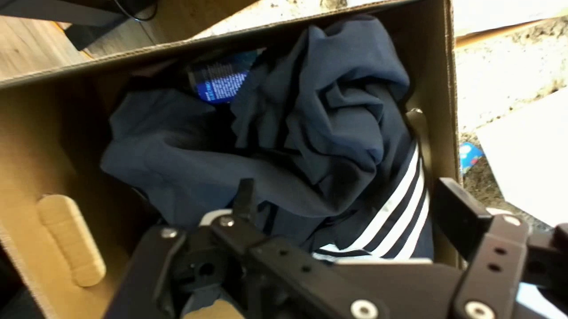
If I'm looking through this camera, how far away is the spot at pixel (75, 280)? Answer in a sentence.

The image puts the spot at pixel (75, 280) at a depth of 33.5 centimeters.

Find the distance between the spot at pixel (205, 109) and the camera. Answer in a sentence.

Measured from the camera, the spot at pixel (205, 109) is 38.3 centimeters away.

i need the depth for the spot at pixel (9, 68)
Answer in a sentence.

Looking through the camera, the spot at pixel (9, 68) is about 123.0 centimeters away.

The spot at pixel (543, 290) is how far from the camera? Answer in a sentence.

The image puts the spot at pixel (543, 290) at a depth of 11.5 centimeters.

Distance of the spot at pixel (137, 266) from the lens? Answer in a sentence.

From where the picture was taken, the spot at pixel (137, 266) is about 9.2 centimeters away.

Depth ordering question: the spot at pixel (106, 41) in front of the spot at pixel (283, 242) relative to the camera? Reply YES or NO.

NO

I'd like to know the distance between the spot at pixel (137, 266) and the spot at pixel (543, 290). Answer in a sentence.

The distance separating the spot at pixel (137, 266) and the spot at pixel (543, 290) is roughly 13.6 centimeters.

